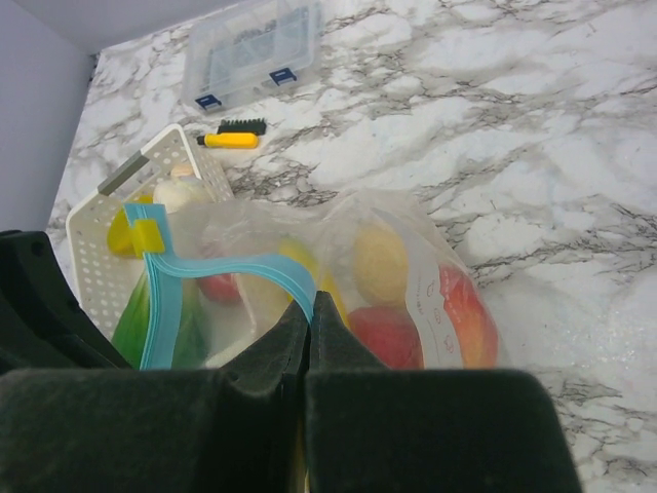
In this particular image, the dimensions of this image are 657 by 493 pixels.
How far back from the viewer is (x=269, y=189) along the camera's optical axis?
50.0 centimetres

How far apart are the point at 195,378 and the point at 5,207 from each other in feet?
2.754

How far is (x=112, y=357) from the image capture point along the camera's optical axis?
7.55 inches

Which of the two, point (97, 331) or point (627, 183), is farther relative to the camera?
point (627, 183)

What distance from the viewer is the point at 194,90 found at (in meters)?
0.556

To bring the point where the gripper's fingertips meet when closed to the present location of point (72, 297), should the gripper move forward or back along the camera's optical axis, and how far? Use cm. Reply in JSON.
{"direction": "forward", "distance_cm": 4.8}

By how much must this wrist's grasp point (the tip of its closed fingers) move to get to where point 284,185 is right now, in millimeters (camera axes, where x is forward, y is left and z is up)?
(342, 50, 97)

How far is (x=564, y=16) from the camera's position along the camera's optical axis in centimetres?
40.2

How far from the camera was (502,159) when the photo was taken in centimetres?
39.1

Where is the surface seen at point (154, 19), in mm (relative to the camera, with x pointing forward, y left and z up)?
(685, 304, 395)

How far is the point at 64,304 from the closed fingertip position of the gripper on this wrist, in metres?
0.128

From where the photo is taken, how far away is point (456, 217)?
394mm

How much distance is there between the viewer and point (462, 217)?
1.286ft

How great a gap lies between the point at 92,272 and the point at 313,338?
501 millimetres

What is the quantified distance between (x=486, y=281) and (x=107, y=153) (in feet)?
2.041

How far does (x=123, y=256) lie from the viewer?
1.791 ft

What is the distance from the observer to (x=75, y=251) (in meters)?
0.502

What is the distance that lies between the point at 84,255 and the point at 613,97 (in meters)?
0.610

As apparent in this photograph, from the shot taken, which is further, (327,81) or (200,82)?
(200,82)

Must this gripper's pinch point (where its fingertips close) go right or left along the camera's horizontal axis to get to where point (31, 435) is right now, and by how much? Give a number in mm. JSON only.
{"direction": "left", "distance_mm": 17}

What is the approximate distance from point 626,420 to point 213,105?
1.843 ft

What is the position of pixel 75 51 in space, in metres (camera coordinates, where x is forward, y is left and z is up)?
(0.778, 0.500, 0.384)

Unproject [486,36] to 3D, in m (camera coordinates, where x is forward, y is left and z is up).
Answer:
(0.434, -0.168, 0.230)

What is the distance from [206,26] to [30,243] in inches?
21.73

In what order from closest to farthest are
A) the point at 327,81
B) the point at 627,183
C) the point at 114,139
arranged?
the point at 627,183
the point at 327,81
the point at 114,139

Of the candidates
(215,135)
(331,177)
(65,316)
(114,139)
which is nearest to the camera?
(65,316)

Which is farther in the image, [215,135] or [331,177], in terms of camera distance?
[215,135]
